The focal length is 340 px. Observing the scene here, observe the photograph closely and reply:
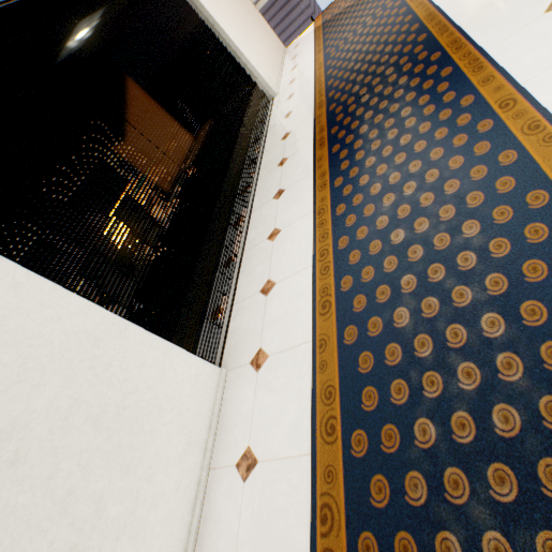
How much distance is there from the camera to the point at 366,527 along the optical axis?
1.64 meters

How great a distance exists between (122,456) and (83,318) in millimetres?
895

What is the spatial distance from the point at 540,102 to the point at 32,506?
382 cm

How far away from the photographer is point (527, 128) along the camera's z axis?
2.20 m

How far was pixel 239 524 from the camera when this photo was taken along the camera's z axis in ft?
6.98

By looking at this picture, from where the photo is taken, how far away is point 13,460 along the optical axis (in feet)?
5.82

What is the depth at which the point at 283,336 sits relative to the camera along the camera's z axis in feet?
9.10

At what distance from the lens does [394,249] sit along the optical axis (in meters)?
2.43

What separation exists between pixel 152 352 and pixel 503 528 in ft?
7.25

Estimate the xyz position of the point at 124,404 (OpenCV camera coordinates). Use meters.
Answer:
(-0.98, 0.83, 2.28)

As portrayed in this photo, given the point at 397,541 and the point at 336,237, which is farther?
the point at 336,237

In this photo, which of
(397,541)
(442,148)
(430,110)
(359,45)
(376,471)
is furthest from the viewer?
(359,45)

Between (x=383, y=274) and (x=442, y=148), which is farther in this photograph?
(x=442, y=148)

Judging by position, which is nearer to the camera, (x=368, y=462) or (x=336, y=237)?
(x=368, y=462)

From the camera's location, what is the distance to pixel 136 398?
2359 mm

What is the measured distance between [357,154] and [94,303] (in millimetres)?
2762

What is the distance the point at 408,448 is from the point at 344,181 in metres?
2.45

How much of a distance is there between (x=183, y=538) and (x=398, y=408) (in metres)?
1.62

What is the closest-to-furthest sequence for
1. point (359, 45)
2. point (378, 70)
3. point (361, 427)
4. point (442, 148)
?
1. point (361, 427)
2. point (442, 148)
3. point (378, 70)
4. point (359, 45)

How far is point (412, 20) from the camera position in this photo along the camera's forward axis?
4358mm

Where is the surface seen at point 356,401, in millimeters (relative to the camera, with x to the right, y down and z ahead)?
(469, 725, 2014)

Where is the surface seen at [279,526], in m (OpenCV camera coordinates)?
(0.02, 1.38, 1.95)

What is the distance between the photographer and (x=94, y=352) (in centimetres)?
227
